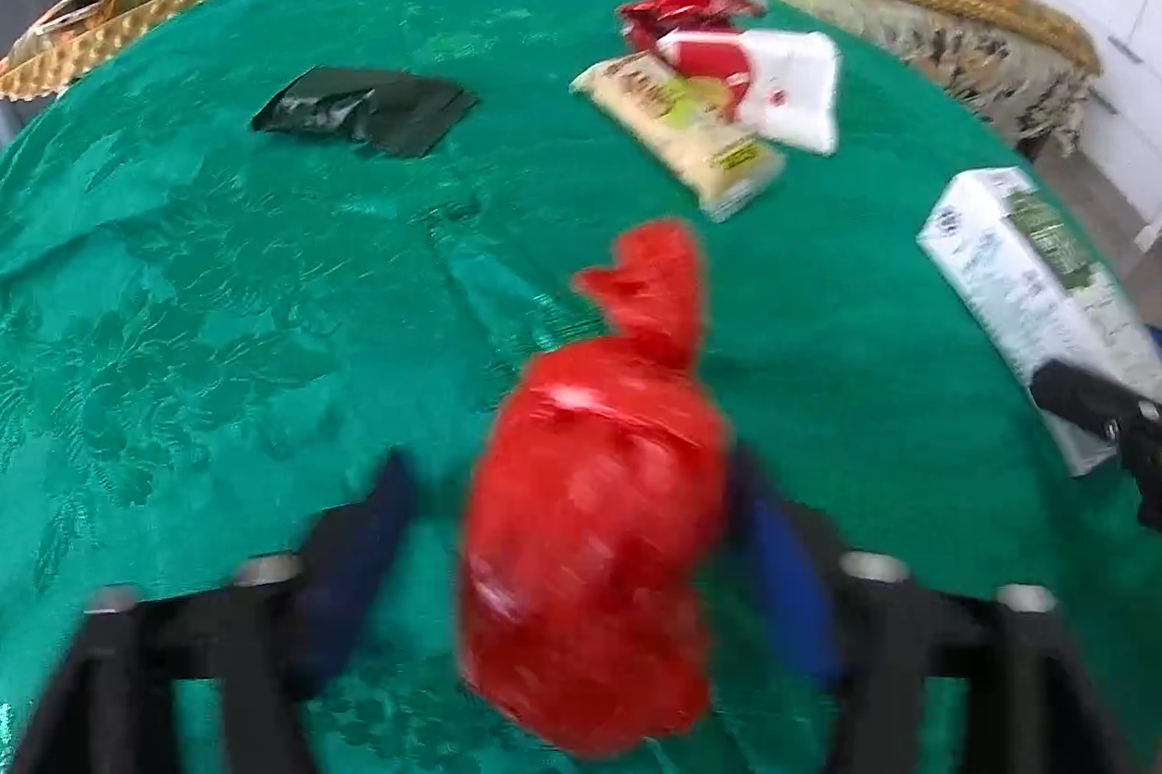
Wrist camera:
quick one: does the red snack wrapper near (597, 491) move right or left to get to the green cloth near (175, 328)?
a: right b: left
b: left
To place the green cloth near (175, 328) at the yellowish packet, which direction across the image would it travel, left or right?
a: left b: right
b: right
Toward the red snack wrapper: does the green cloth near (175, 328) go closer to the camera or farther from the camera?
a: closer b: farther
a: closer
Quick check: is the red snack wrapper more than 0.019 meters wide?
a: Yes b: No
a: Yes
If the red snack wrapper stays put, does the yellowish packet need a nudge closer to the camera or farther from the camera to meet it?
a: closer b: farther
a: closer
